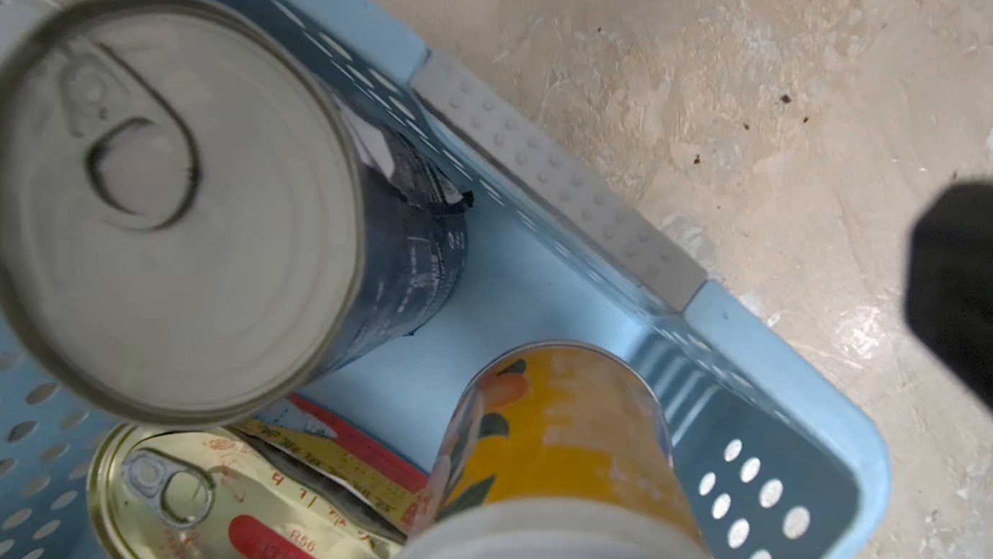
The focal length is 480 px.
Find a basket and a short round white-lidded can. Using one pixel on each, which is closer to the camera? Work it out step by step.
Basket: pixel (783, 465), depth ≈ 14.2 cm
Short round white-lidded can: pixel (215, 238), depth ≈ 7.9 cm
Compare the depths: 7.9 < 14.2
Answer: short round white-lidded can
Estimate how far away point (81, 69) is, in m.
0.07
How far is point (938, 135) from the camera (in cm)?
17.6
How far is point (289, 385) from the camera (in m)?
0.08
